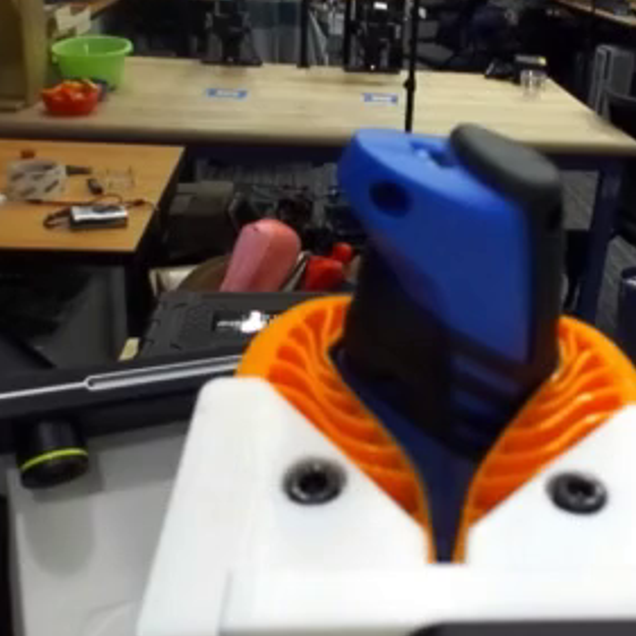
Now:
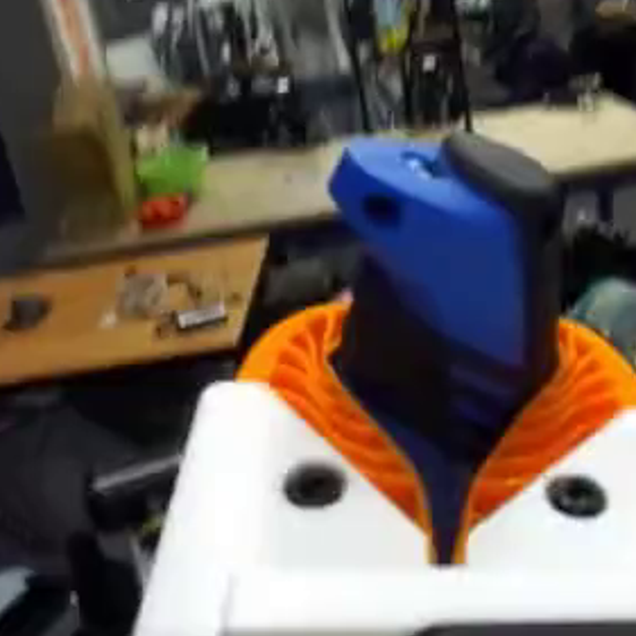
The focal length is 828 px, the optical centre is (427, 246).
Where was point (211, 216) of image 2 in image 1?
[124, 113]
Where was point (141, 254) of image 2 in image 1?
[42, 138]
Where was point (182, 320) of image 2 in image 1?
[76, 213]
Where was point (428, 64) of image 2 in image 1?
[377, 8]
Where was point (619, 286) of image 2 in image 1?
hidden
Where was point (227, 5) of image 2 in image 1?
out of view
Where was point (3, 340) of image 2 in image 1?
out of view
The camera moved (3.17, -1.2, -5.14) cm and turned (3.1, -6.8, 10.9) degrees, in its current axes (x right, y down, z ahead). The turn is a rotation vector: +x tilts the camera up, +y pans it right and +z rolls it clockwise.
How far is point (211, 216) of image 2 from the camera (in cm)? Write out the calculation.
Same point in image 1: (124, 113)
Lens distortion: small
Corrected for the turn = (124, 113) rotated by (-3.1, 6.8, -10.9) degrees = (218, 210)
Parallax in x = 218 - 211 = 7 px, too small to triangulate
Depth by eye ≈ 205.1 cm
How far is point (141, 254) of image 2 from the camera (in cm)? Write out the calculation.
Same point in image 1: (42, 138)
Lens distortion: small
Corrected for the turn = (42, 138) rotated by (-3.1, 6.8, -10.9) degrees = (148, 249)
Parallax in x = 148 - 141 = 7 px, too small to triangulate
Depth by eye ≈ 190.9 cm
